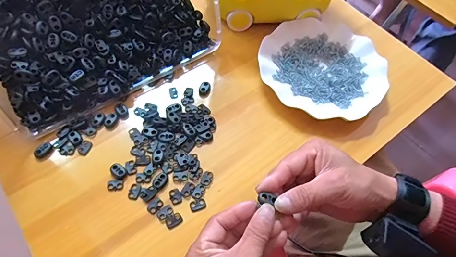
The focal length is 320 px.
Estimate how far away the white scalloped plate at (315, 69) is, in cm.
47.2
